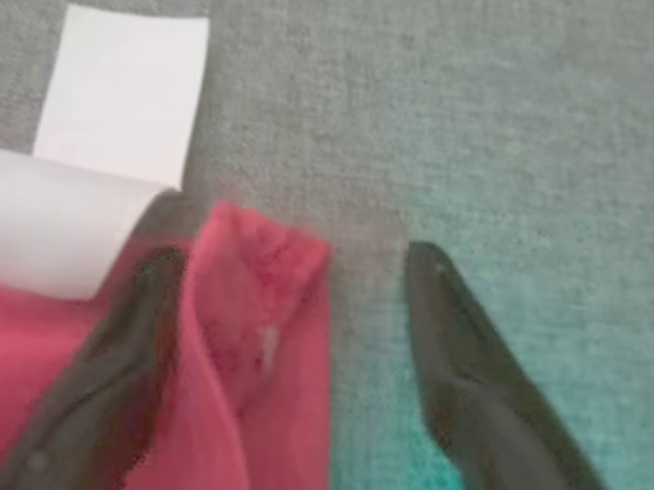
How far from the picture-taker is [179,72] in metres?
0.11

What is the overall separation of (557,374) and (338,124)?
56 mm

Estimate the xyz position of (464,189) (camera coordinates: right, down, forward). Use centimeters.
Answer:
(2.4, -1.0, 11.8)

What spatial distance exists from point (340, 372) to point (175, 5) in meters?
0.07

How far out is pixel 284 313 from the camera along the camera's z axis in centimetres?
10.2

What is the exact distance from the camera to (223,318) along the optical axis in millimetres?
97

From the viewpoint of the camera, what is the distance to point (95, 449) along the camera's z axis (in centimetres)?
7.2

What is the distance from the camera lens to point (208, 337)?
0.09 meters

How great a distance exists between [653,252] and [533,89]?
0.04 meters

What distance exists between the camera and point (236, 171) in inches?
4.26

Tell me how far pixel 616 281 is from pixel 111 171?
88 millimetres

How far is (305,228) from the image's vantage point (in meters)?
0.11

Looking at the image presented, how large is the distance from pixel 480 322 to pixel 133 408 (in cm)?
4.6

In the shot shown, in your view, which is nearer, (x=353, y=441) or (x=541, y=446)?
(x=541, y=446)

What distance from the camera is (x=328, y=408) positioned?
10.0 centimetres

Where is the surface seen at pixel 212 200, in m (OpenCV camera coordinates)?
(-0.019, -0.007, 0.106)

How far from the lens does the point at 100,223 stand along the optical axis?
9.4cm

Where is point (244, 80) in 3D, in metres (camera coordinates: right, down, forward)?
(-0.015, -0.029, 0.114)

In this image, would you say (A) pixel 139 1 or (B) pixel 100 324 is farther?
(A) pixel 139 1

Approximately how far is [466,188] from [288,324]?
1.62 inches
